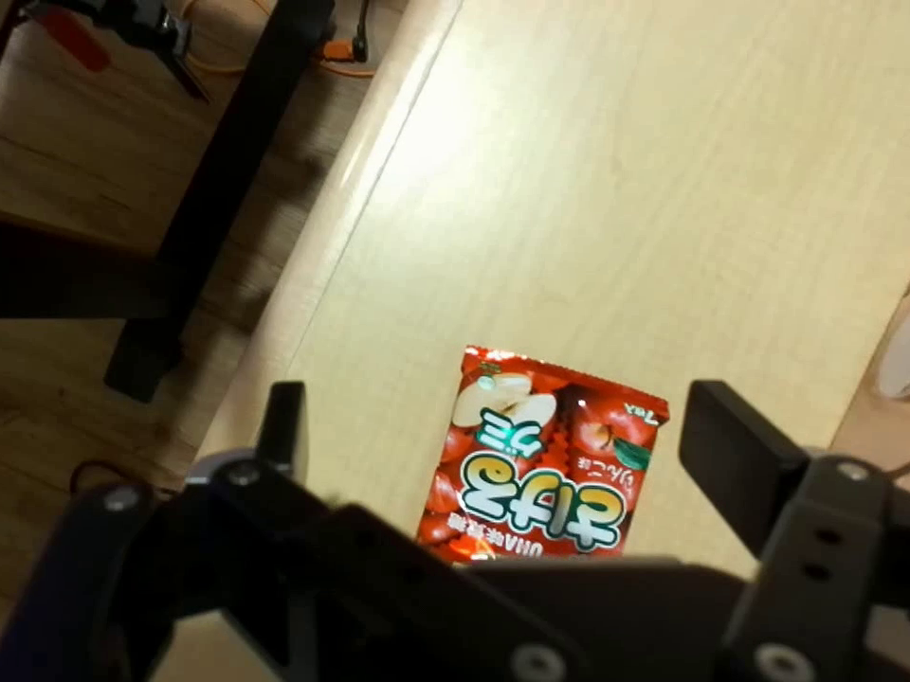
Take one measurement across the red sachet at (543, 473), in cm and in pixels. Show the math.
Actual size ~ 9.3 cm
Edge pixels: (443, 447), (638, 498)
Apparent size = sqrt((638 - 443)**2 + (498 - 447)**2) = 202 px
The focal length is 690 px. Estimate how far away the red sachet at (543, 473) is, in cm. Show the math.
Depth = focal length * actual size / apparent size = 690 * 9.3 / 202 = 31.8 cm
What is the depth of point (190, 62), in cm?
112.2
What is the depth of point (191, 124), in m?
1.129
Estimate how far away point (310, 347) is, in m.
0.342
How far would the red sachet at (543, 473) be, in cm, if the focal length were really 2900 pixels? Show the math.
Depth = focal length * actual size / apparent size = 2900 * 9.3 / 202 = 133.5 cm
